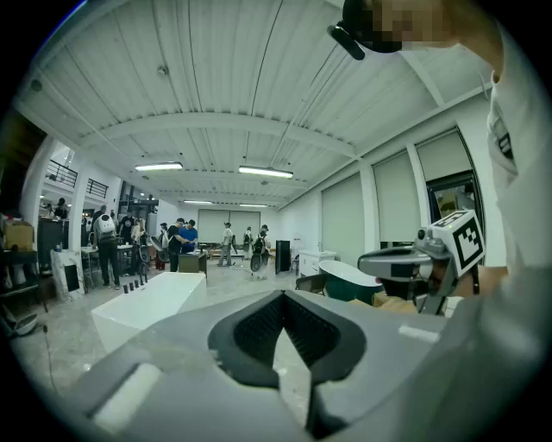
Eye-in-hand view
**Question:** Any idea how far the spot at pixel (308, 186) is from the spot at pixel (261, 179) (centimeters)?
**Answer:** 141.1 centimeters

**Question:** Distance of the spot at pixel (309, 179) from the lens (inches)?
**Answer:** 146.1 inches

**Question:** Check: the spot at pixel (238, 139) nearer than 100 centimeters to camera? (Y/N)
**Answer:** N

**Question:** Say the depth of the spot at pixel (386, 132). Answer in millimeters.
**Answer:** 1382 millimeters

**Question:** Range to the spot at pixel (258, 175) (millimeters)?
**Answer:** 3401 millimeters

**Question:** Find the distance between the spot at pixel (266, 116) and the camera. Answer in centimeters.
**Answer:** 155.2 centimeters

